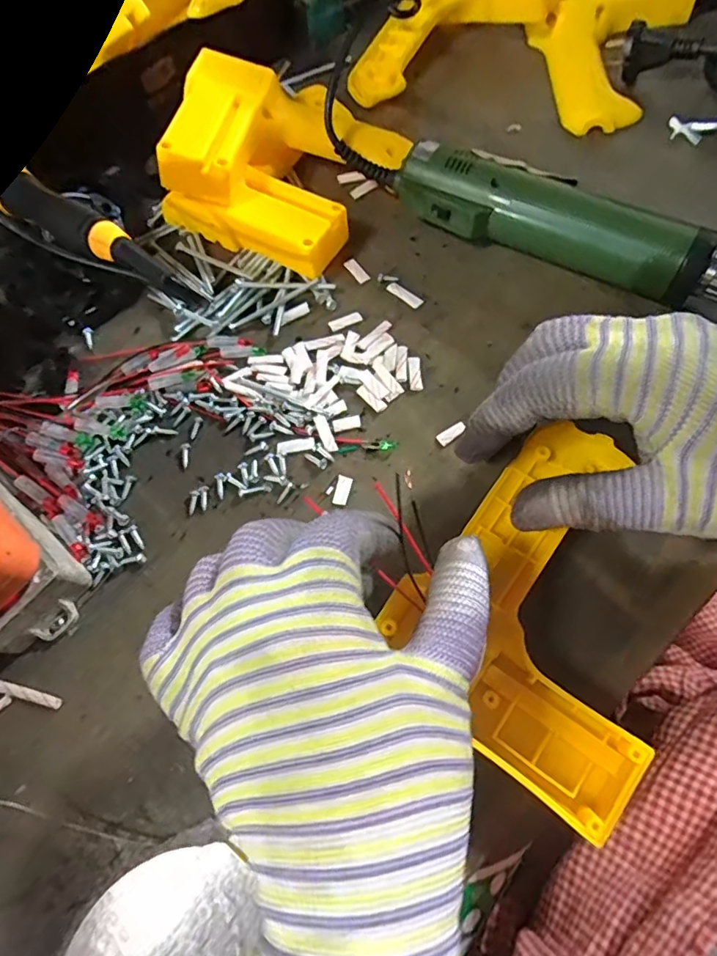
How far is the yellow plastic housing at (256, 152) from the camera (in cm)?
35.3
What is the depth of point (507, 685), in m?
0.227
